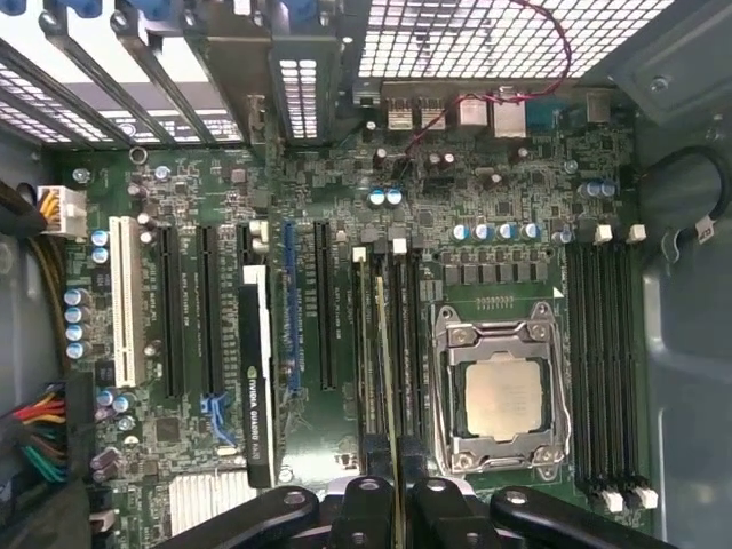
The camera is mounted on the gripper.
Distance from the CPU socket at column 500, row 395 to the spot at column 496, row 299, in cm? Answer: Approx. 5.3 centimeters.
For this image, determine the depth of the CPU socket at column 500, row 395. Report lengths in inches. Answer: Approx. 9.8 inches.
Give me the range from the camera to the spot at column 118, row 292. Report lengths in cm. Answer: Approx. 22.5 centimeters.
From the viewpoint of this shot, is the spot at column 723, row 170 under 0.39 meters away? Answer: Yep.
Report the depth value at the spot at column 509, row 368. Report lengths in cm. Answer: Approx. 25.0 centimeters.
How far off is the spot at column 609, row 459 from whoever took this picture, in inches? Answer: Approx. 10.2 inches.
